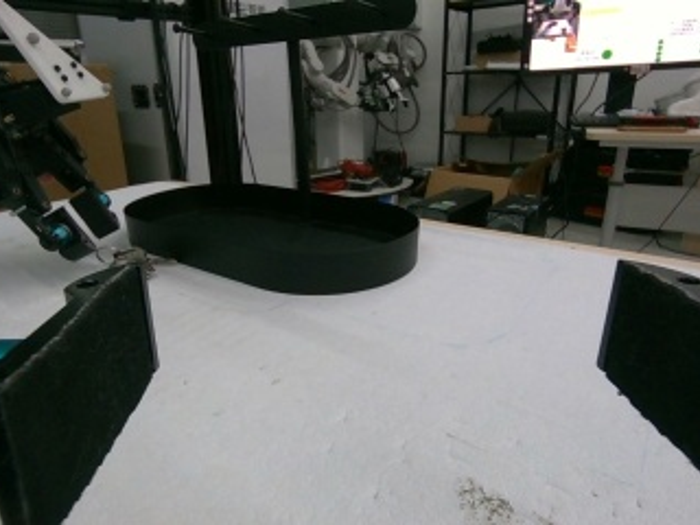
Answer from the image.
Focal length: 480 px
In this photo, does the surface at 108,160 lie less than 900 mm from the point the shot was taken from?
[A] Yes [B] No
[B]
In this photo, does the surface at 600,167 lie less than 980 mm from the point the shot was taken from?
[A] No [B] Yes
[A]
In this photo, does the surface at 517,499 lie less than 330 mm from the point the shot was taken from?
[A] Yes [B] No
[A]
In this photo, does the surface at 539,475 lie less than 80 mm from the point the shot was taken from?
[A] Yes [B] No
[B]
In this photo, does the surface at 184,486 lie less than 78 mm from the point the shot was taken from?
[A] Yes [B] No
[B]
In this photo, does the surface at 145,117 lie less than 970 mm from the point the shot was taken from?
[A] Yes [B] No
[B]
